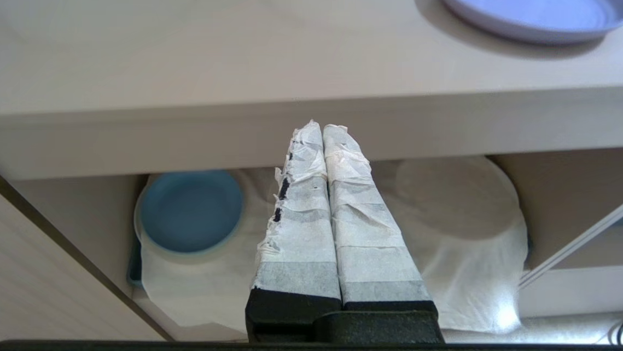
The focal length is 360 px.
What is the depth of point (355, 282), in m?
0.077
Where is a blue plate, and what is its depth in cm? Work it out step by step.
Location: (193, 199)
Opposite edges: (140, 215), (241, 209)
Size in pixels = √((241 - 140)² + (215 - 209)²) = 101 px
Real size ≈ 18.9 cm
Distance from the camera = focal length × real size / size in pixels = 360 × 18.9 / 101 = 67.4 cm
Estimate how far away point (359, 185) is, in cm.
10.3
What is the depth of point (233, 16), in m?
0.379
